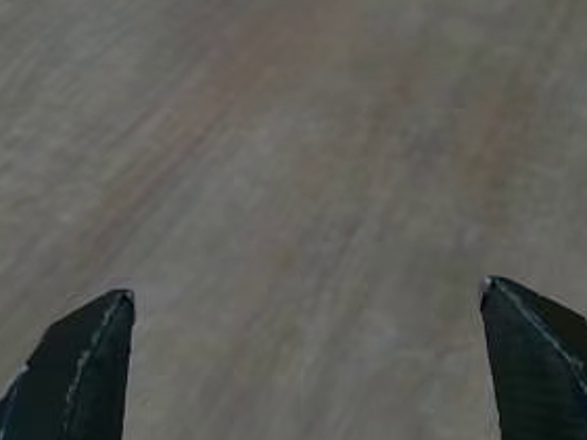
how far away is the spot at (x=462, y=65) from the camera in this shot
30.2 cm
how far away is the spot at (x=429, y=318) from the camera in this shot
22.1 cm
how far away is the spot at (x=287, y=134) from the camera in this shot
28.0 cm
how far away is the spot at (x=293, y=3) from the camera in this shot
34.3 cm
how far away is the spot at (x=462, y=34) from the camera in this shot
31.6 cm
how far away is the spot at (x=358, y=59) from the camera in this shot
31.0 cm
